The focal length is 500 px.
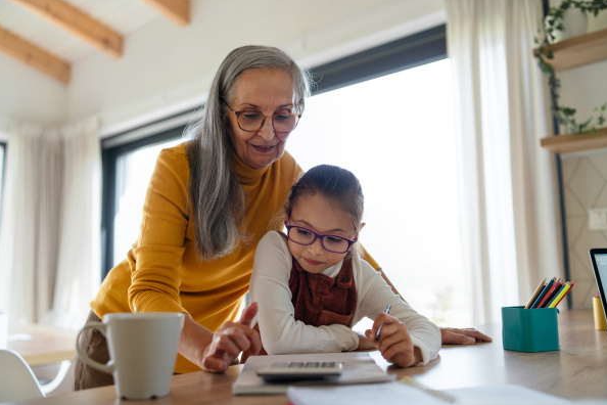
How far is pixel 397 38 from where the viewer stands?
2.82 meters

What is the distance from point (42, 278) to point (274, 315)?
4.62m

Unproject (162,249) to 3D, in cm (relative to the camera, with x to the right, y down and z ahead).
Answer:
(-28, 9, 101)

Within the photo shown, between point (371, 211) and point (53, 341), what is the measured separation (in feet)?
5.90

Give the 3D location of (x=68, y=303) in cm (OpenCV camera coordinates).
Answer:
(-215, 92, 456)

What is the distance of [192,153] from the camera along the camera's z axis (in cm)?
122

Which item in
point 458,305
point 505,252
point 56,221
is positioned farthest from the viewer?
point 56,221

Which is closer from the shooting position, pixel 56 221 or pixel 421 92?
pixel 421 92

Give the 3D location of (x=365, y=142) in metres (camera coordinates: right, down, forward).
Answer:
(0.38, -0.37, 3.07)

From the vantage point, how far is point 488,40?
93.1 inches

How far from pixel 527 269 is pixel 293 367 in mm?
1761

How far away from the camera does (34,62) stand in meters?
4.91

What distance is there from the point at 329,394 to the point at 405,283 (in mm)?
2413

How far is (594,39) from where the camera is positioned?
1.87 metres

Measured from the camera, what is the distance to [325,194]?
107cm

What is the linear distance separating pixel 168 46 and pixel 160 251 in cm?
347

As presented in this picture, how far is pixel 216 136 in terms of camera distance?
1206 mm

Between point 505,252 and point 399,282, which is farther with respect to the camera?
point 399,282

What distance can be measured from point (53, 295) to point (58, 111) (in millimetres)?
1879

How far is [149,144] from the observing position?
452 centimetres

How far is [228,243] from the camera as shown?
115 cm

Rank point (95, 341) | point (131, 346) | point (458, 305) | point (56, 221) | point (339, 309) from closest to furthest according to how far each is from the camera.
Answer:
point (131, 346)
point (339, 309)
point (95, 341)
point (458, 305)
point (56, 221)

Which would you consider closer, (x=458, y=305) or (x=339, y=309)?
(x=339, y=309)
